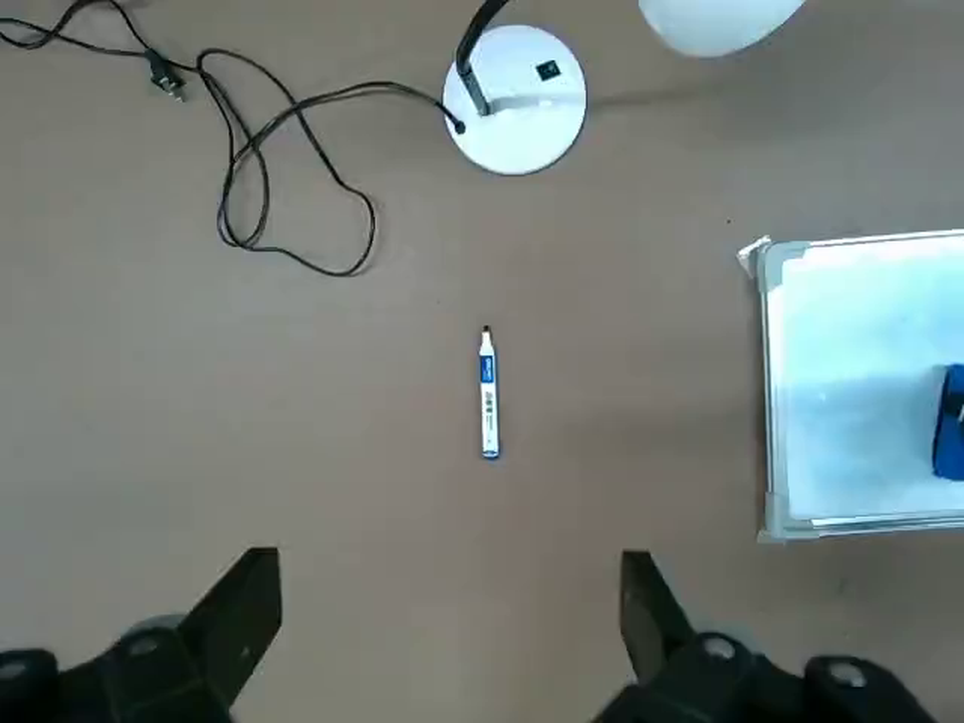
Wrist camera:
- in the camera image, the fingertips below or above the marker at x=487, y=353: Below.
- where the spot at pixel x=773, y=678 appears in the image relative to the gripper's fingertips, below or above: Below.
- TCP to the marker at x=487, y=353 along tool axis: 44 cm.
